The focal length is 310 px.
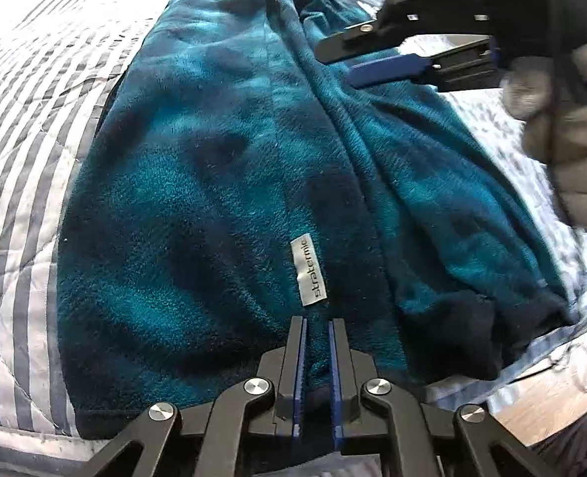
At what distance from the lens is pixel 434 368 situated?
128mm

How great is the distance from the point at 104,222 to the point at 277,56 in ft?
0.584

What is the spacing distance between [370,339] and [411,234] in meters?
0.059

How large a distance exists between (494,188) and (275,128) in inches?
6.00

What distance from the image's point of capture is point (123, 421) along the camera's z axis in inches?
3.44

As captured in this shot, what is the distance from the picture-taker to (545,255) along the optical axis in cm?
16.4

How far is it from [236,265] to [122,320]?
0.052 m

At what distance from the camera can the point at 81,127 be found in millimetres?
167

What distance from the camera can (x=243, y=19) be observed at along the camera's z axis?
0.825 feet

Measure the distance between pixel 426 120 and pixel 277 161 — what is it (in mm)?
131

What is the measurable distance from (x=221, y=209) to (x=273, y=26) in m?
0.229

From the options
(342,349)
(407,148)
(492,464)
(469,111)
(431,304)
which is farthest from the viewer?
(469,111)

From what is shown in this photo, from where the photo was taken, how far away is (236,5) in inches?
10.39

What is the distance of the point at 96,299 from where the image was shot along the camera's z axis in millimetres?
99

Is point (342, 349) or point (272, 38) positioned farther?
point (272, 38)

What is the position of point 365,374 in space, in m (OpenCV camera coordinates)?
(0.021, 0.040, 0.083)

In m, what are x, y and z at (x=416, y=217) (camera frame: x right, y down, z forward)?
(0.064, -0.011, 0.150)

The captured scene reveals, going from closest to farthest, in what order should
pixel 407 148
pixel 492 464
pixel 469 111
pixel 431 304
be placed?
pixel 492 464
pixel 431 304
pixel 407 148
pixel 469 111

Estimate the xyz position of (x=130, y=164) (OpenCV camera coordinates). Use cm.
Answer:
(-7.8, -3.5, 12.8)

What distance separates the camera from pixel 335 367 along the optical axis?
0.088 meters

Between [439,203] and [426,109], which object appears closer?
[439,203]

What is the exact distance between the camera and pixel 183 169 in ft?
0.435
